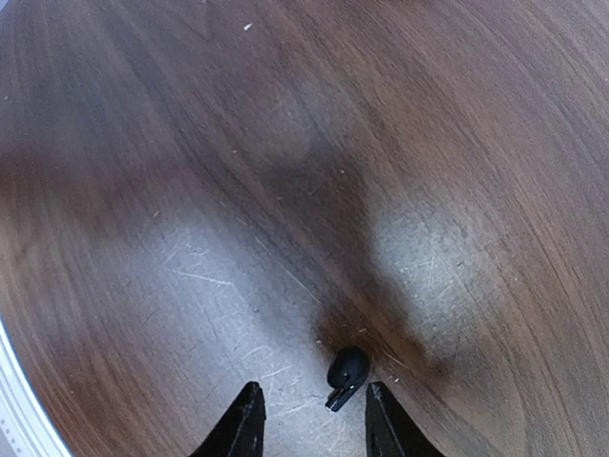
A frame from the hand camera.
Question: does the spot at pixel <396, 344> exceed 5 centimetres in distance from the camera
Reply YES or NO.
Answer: YES.

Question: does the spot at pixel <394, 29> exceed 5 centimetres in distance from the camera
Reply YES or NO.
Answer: YES.

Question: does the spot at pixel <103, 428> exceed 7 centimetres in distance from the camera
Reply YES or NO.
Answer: YES.

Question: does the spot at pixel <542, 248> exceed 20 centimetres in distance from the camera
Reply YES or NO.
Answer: NO.

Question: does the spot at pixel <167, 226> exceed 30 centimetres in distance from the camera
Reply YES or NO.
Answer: NO.

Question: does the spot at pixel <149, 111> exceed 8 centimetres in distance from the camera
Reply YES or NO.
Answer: YES.

